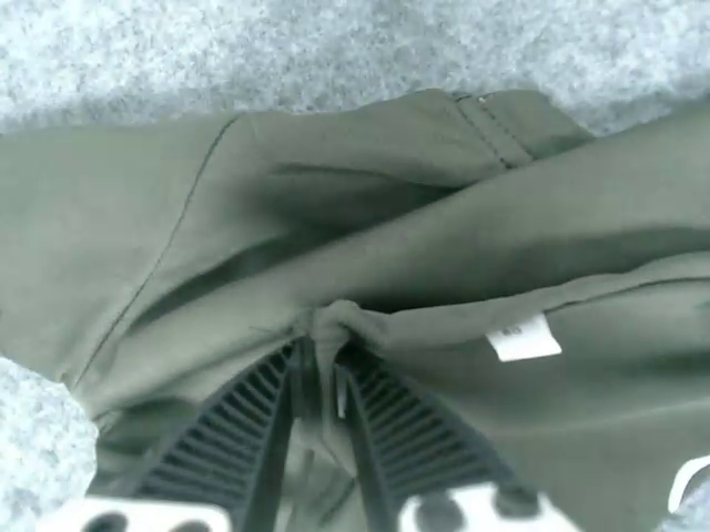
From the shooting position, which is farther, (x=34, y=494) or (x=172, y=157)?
(x=34, y=494)

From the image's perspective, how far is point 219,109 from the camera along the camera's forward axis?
6.09 inches

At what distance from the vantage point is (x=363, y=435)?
4.17 inches

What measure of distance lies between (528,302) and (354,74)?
84mm

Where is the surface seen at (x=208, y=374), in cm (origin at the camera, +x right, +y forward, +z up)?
(-4.7, 16.2, -3.4)

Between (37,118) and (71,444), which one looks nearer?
(37,118)

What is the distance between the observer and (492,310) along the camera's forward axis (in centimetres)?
14.4

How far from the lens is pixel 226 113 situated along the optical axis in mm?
152

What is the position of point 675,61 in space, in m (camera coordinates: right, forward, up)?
(0.094, 0.146, 0.060)

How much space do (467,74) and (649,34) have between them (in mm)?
53

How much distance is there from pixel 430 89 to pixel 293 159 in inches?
1.79

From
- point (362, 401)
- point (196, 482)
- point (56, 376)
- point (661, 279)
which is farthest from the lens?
point (56, 376)

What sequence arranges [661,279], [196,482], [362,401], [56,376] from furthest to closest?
[56,376]
[661,279]
[362,401]
[196,482]

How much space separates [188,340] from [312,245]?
0.048 meters

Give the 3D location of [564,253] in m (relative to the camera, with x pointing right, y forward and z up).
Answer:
(0.061, 0.144, 0.004)

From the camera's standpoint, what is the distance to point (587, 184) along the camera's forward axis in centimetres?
14.0

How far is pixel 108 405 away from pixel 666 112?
19.6 centimetres

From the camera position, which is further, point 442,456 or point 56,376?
point 56,376

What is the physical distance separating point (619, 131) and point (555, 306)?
0.057m

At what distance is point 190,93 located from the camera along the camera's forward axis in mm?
154

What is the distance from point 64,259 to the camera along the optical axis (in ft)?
0.516

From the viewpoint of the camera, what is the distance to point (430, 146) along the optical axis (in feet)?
0.473

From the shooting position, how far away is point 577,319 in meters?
0.143
